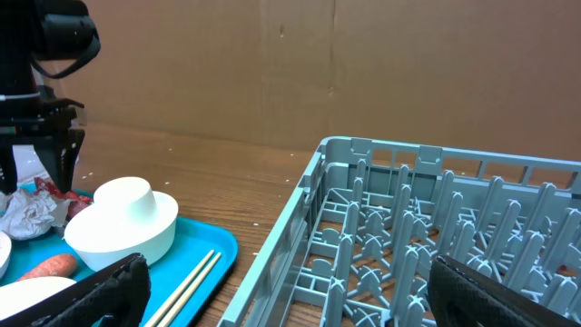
range to the bowl at (123,226) ... 12.5 in
side offset from the gripper to the bowl at (123,226) ... 7.1 in left
lateral move to align with the white tissue at (34,213) ... 12.6 in left
the teal tray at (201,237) lateral side vs the fingertips ... Left
